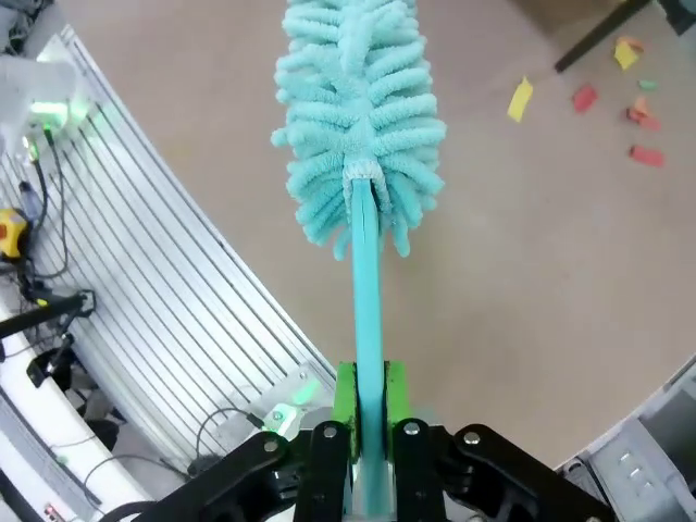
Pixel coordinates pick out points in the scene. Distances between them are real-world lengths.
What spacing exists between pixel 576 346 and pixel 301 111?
0.377 m

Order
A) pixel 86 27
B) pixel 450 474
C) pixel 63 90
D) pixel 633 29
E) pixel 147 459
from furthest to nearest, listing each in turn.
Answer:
pixel 147 459 > pixel 63 90 > pixel 86 27 > pixel 633 29 > pixel 450 474

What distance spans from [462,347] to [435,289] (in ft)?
0.227

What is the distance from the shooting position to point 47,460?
26.14 inches

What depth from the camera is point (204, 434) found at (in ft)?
2.283

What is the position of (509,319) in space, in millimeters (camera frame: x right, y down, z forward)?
(177, 48, 379)

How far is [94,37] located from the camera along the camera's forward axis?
435 millimetres

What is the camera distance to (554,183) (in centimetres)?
34.1

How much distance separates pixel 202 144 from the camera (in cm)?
42.4

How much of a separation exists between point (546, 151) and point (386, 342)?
256 mm

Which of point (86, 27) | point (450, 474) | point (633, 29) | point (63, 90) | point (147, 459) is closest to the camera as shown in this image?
point (450, 474)

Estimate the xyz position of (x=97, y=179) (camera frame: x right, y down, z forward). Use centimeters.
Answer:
(-44.6, -17.2, 63.4)

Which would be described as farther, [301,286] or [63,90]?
[63,90]

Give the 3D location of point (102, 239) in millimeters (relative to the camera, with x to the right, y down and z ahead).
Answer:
(-437, -61, 654)

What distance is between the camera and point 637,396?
1.158ft

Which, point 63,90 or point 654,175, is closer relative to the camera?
point 654,175

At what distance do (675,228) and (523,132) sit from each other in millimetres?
203

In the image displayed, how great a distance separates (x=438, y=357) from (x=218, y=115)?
1.184ft

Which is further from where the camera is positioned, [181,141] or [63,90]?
[63,90]

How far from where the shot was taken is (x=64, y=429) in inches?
25.05

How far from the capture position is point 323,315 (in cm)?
42.8

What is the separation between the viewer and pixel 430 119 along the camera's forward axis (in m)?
0.137

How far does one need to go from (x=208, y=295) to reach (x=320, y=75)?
0.533 metres
